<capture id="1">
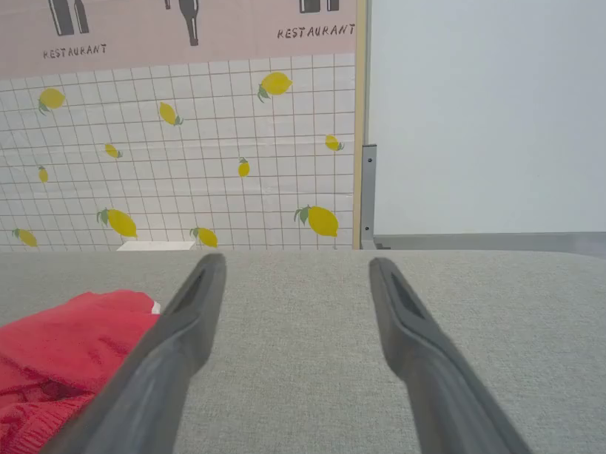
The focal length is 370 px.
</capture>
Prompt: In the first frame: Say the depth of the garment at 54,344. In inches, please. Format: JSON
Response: {"estimate_in": 9}

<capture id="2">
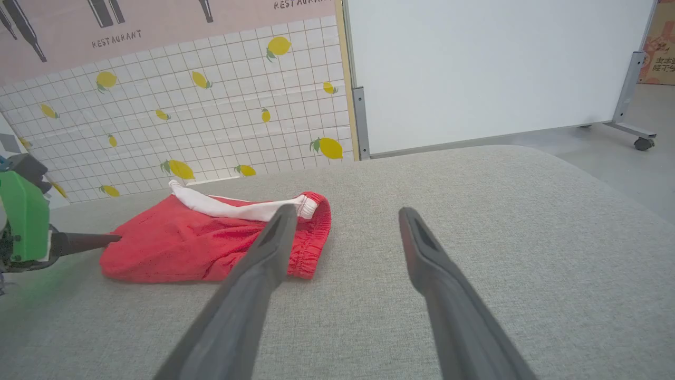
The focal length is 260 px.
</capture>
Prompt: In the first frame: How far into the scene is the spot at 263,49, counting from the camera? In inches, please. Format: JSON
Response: {"estimate_in": 33}

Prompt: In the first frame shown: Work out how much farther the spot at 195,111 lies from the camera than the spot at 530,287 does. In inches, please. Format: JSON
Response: {"estimate_in": 20}

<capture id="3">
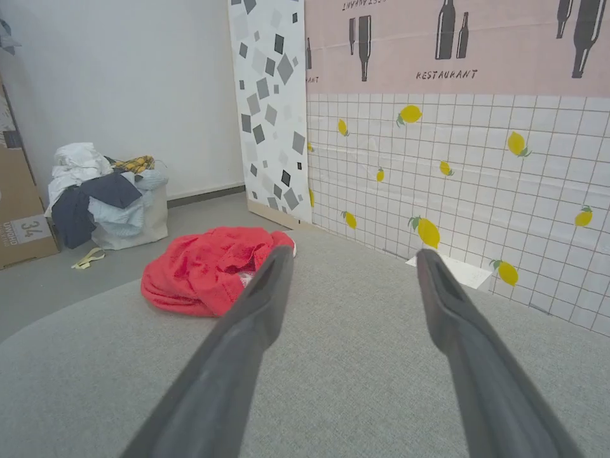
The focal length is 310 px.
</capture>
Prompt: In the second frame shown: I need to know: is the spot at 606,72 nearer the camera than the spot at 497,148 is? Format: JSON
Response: {"estimate": false}

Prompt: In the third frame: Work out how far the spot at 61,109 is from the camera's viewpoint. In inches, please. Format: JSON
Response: {"estimate_in": 61}

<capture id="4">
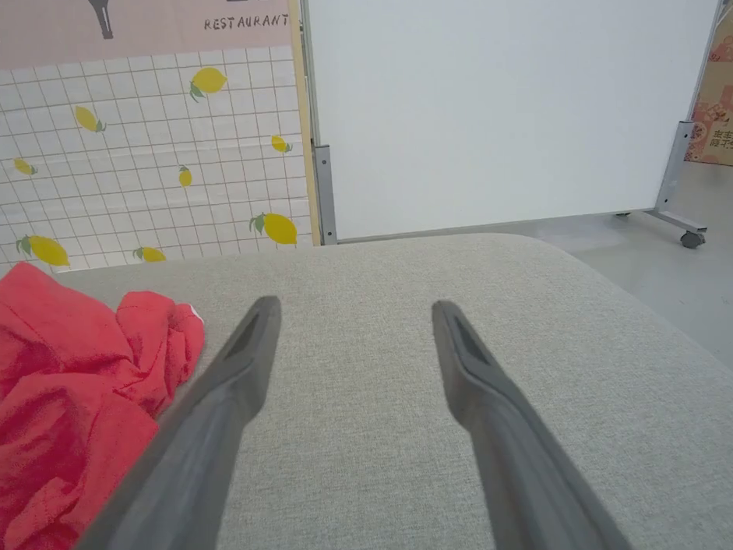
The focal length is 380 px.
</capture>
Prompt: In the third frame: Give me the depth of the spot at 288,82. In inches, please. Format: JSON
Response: {"estimate_in": 50}

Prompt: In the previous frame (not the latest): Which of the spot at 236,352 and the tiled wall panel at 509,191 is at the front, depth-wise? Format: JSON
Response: {"estimate": "spot at 236,352"}

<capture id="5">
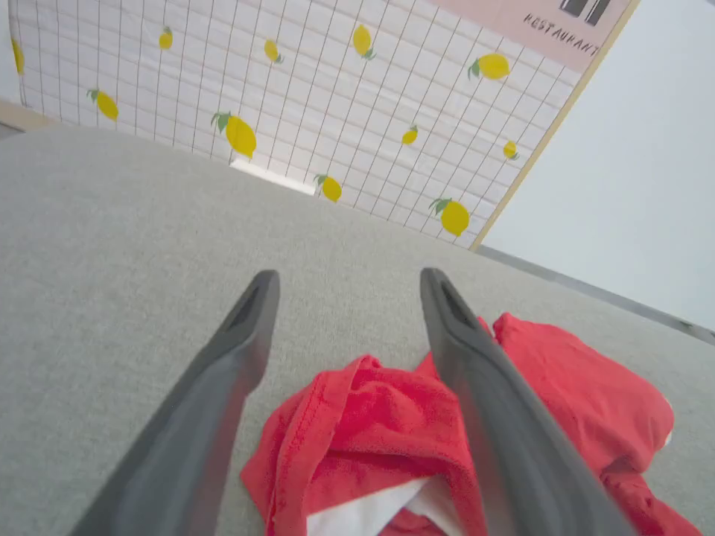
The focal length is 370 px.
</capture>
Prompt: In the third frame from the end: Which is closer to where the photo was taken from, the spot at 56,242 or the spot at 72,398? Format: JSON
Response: {"estimate": "spot at 72,398"}

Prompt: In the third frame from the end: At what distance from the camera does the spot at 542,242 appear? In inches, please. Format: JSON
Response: {"estimate_in": 28}

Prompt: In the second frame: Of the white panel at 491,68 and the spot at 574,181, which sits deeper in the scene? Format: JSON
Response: {"estimate": "white panel at 491,68"}

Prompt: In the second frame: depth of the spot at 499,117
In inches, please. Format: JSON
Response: {"estimate_in": 41}

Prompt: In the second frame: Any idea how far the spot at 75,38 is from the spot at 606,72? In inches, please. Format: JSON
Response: {"estimate_in": 74}

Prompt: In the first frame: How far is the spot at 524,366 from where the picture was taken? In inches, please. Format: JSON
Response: {"estimate_in": 11}

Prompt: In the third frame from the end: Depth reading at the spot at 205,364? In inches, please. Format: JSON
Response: {"estimate_in": 3}

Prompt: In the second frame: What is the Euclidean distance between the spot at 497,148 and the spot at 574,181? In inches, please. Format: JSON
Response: {"estimate_in": 5}

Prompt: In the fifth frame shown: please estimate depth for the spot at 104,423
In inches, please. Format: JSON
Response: {"estimate_in": 7}

